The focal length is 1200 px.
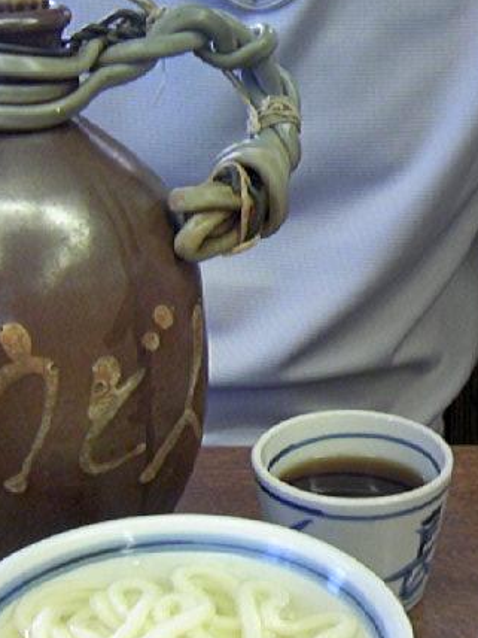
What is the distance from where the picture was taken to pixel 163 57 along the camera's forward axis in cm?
71

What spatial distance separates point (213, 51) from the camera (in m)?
0.75

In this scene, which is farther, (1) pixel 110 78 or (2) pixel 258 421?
(2) pixel 258 421

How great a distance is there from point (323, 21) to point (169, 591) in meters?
0.66

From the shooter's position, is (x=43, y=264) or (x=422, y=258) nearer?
(x=43, y=264)

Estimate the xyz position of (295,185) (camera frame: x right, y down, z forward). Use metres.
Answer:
(0.05, -0.13, 1.16)

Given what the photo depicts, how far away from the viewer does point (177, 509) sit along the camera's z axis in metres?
0.86

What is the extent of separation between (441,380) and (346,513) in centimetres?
57

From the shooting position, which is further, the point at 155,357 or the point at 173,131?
the point at 173,131

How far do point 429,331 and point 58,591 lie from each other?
67 centimetres

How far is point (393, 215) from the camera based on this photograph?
45.5 inches

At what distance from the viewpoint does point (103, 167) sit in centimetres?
70

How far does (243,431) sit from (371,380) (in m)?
0.15

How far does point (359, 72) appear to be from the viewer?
1.15m

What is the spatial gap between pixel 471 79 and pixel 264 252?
0.26m

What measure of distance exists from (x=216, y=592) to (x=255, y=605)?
1.2 inches

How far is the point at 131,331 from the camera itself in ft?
2.25

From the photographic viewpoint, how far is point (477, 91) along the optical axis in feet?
3.78

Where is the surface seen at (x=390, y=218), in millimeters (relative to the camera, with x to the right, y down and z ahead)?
(145, -96, 1154)

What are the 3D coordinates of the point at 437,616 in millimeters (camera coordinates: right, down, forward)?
(125, 187, 751)

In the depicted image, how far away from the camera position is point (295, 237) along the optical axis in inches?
45.7
